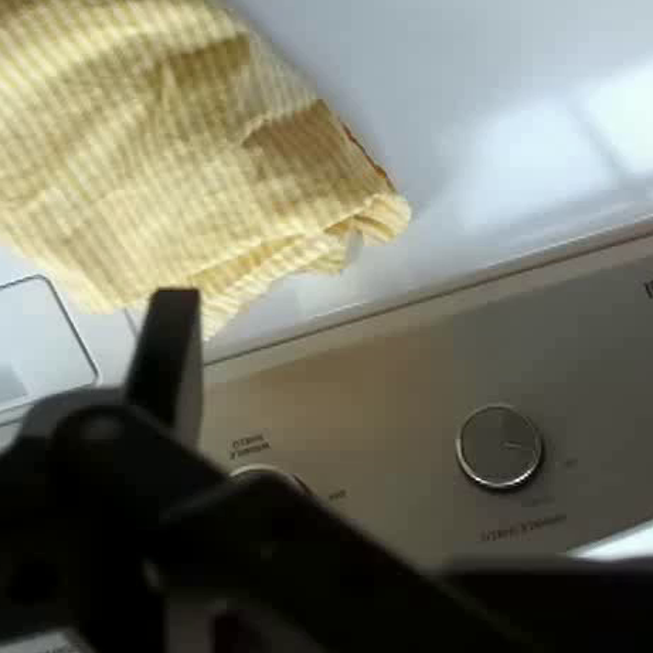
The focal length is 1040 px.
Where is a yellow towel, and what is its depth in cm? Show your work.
Location: (85, 101)
Endpoints: (51, 274), (240, 20)
Apparent size = sqrt((240 - 51)**2 + (274 - 20)**2) = 317 px
True size ~ 17.9 cm
Distance = focal length * true size / apparent size = 1040 * 17.9 / 317 = 58.7 cm
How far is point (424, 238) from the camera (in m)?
0.670
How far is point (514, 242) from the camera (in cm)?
67.2
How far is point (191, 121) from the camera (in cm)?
55.5
